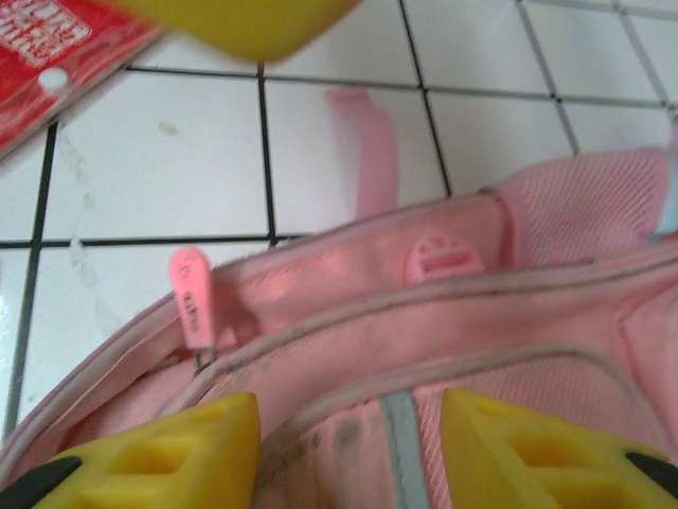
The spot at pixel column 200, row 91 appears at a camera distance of 22.3 cm.
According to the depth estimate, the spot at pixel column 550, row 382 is 12.7 cm from the camera.
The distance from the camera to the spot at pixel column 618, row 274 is 15.7 cm.
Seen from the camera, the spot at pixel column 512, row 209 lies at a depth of 17.7 cm.
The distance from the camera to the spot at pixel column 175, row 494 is 5.6 cm.
